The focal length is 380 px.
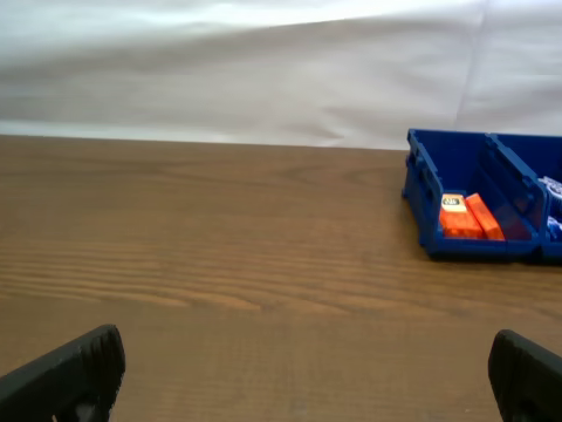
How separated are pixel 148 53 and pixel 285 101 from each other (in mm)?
200

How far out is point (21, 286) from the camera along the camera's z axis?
0.346 m

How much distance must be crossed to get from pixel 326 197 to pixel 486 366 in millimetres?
261

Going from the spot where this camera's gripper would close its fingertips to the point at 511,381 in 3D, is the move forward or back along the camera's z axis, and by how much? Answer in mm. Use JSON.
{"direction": "back", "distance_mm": 17}

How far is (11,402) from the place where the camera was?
0.069m

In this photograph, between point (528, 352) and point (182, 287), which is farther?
point (182, 287)

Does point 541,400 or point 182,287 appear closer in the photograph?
point 541,400

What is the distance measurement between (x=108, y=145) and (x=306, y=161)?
1.025 feet

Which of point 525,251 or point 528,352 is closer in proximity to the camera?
point 528,352

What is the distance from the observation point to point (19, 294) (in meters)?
0.337

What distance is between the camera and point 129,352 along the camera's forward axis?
287mm

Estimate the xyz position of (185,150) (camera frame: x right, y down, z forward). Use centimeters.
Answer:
(-14.6, -9.3, 59.1)

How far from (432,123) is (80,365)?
0.560 m

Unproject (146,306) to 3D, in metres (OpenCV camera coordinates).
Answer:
(-0.113, 0.081, 0.326)

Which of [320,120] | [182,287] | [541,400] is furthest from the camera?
[320,120]

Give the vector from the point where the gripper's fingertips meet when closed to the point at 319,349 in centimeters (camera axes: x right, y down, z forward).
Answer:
(2.4, 7.0, 19.1)

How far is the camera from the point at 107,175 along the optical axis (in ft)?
1.719

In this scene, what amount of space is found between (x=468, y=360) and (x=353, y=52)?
0.400m

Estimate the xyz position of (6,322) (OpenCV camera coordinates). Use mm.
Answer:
(-219, 89, 311)

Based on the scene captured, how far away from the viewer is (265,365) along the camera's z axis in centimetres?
27.7

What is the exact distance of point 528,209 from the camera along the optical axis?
1.134 ft

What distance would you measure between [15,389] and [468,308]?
0.331m

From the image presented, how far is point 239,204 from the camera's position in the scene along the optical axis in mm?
463

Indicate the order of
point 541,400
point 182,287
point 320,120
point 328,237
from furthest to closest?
point 320,120, point 328,237, point 182,287, point 541,400

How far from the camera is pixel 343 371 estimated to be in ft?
0.892

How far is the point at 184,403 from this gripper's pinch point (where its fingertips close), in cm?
19.4

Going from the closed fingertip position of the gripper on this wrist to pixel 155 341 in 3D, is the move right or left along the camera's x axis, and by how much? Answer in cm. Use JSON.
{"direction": "left", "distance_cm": 10.1}
